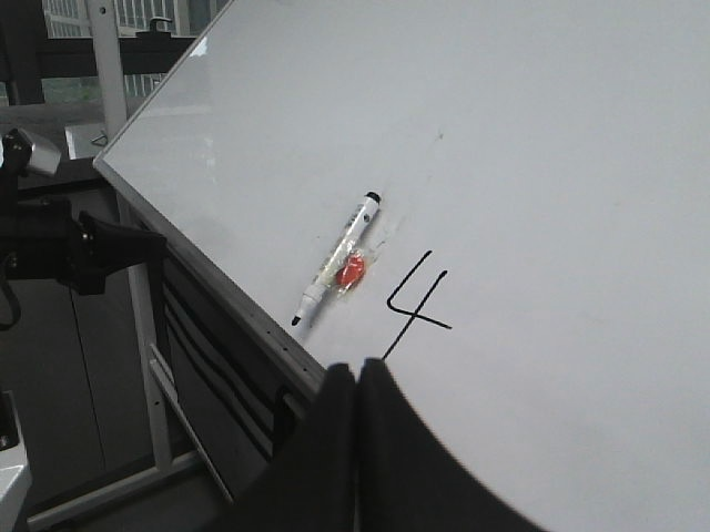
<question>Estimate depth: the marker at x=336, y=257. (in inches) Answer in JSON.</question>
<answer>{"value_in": 18.6}</answer>
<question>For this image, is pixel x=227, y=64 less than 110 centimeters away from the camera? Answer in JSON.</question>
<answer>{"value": true}</answer>
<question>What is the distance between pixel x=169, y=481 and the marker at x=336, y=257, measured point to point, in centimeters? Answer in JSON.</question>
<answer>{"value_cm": 117.2}</answer>
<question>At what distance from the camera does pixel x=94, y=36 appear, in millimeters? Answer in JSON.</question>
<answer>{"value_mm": 870}</answer>
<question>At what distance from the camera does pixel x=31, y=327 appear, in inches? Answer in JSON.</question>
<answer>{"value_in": 43.0}</answer>
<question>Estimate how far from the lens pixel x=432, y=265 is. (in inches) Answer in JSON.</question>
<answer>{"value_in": 16.2}</answer>
